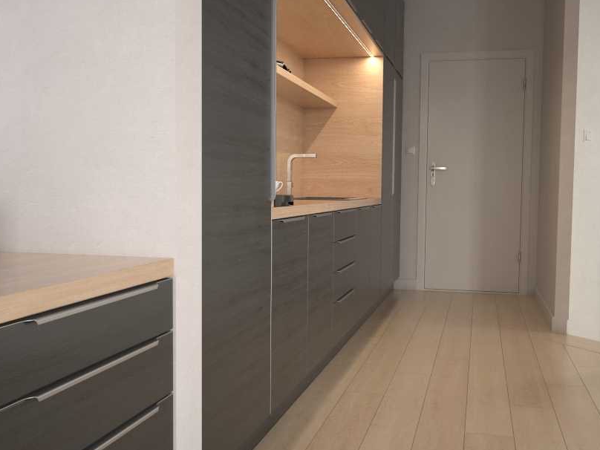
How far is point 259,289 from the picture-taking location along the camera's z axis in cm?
219

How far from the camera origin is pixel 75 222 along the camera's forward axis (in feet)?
5.41

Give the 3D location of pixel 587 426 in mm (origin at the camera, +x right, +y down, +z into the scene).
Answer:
(1123, 789, 2533)

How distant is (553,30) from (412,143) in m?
1.59

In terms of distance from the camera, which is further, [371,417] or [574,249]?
[574,249]

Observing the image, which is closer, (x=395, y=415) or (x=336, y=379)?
(x=395, y=415)

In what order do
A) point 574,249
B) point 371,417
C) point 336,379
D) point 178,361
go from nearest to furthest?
1. point 178,361
2. point 371,417
3. point 336,379
4. point 574,249

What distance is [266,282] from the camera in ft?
7.43

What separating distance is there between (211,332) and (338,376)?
1.55 meters

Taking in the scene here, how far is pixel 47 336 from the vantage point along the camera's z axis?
113cm

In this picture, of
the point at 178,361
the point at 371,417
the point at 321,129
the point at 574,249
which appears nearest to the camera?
the point at 178,361

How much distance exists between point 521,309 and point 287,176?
218 centimetres

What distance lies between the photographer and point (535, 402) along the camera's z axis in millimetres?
2817

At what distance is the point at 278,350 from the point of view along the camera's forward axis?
2420 millimetres

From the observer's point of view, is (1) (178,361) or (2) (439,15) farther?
(2) (439,15)

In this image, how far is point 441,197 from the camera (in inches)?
232

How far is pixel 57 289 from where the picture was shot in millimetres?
1154

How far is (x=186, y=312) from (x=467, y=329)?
9.95 feet

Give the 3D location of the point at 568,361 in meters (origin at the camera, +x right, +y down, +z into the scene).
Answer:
(1.45, 0.74, 3.51)

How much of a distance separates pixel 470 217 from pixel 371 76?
1.76 m

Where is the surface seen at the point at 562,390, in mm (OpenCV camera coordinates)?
(1212, 763, 2995)

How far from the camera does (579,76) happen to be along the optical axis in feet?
13.4

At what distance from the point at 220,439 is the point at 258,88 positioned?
109 centimetres
